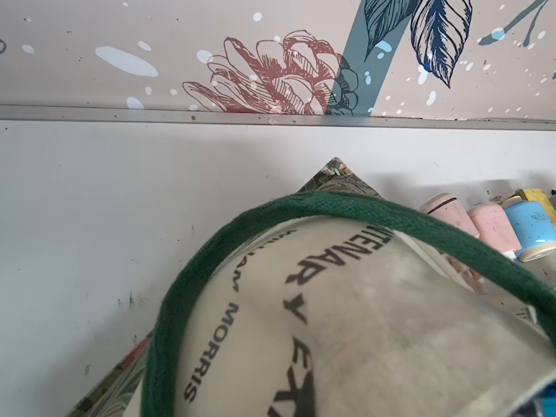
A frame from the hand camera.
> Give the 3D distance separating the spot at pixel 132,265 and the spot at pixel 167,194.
8.5 cm
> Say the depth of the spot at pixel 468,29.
44.7 cm
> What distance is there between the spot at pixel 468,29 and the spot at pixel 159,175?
48.2 cm
